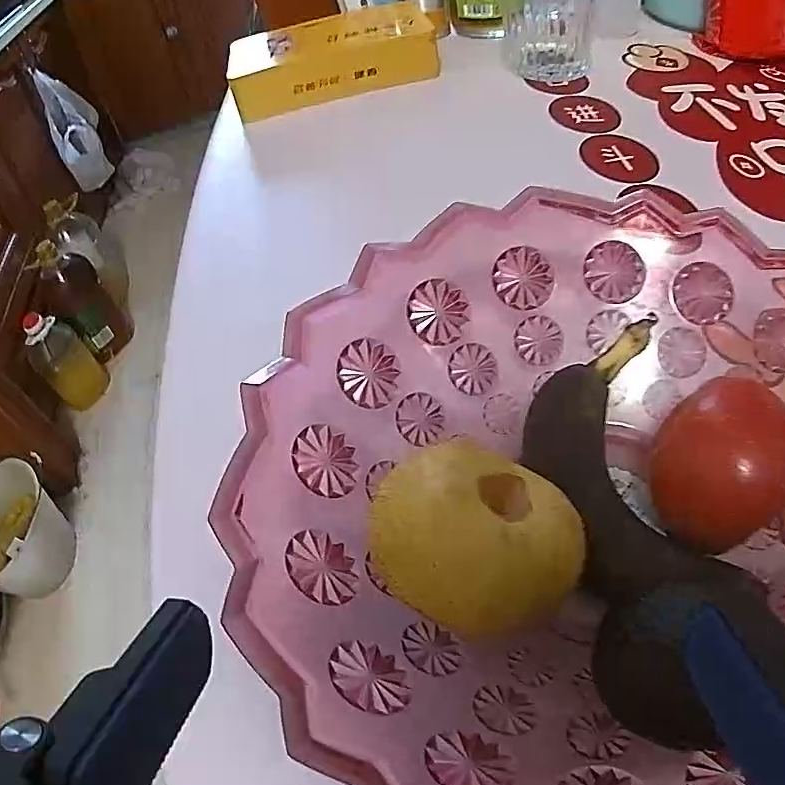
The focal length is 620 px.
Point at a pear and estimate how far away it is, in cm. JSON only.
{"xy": [477, 543], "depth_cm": 18.0}
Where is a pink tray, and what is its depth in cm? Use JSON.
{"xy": [488, 755], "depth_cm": 17.5}
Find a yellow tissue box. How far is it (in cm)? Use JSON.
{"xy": [360, 51], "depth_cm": 44.1}
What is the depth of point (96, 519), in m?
1.113
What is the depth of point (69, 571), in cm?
105.1
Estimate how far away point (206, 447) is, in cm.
29.6
